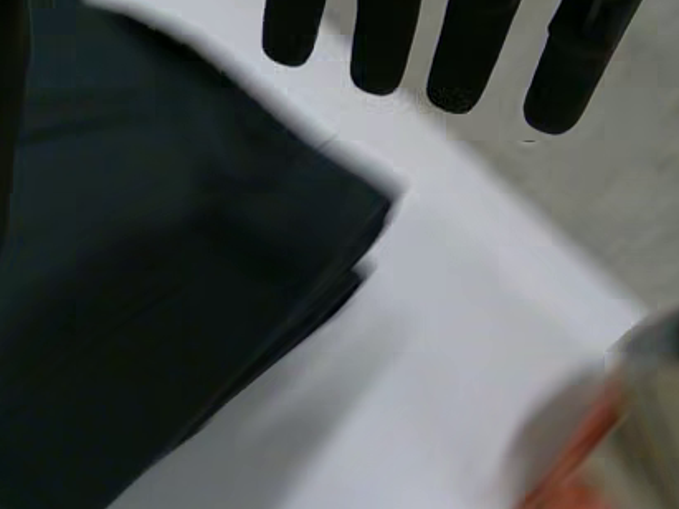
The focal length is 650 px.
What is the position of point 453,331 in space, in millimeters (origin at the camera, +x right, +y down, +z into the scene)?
(64, 44, 377)

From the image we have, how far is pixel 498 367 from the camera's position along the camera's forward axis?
0.378 m

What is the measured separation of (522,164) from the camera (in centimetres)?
62.8

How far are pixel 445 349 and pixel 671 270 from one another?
344 millimetres

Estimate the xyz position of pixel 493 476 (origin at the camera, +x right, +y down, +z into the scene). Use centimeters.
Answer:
(7.1, 10.3, 30.6)

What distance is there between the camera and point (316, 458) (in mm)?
248

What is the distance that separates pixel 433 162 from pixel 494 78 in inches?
4.71

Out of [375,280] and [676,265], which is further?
[676,265]

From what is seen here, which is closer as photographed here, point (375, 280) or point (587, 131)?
point (375, 280)

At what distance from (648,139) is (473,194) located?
0.521ft

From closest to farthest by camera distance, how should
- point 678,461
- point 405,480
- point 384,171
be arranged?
point 678,461
point 405,480
point 384,171

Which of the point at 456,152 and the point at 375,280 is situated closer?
the point at 375,280

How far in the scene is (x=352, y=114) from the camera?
1.714 ft

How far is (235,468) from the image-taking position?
0.223m

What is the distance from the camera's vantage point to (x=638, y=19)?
555 mm

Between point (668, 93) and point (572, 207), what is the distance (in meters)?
0.121

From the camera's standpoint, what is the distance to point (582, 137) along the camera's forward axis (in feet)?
1.967

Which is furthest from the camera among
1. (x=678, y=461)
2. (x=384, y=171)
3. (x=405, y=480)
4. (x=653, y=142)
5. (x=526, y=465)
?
(x=653, y=142)

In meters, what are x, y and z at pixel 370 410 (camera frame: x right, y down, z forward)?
(0.013, 0.069, 0.287)

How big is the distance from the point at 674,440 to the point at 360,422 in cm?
11.7

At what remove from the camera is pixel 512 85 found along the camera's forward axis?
61.0cm

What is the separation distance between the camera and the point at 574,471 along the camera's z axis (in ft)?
0.853

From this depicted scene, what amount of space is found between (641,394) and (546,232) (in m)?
0.408
